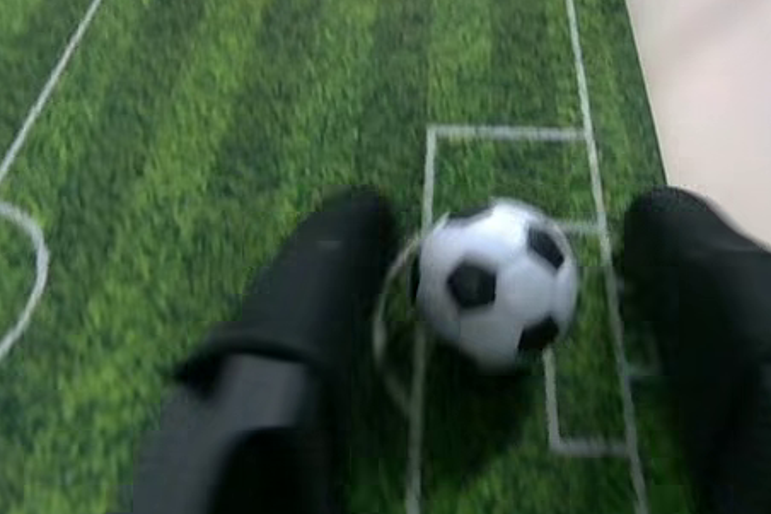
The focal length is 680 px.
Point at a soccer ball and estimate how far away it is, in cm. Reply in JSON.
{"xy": [497, 268], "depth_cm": 8.9}
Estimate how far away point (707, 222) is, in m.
0.094
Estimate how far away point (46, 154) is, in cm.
12.2
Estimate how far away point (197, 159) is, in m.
0.121
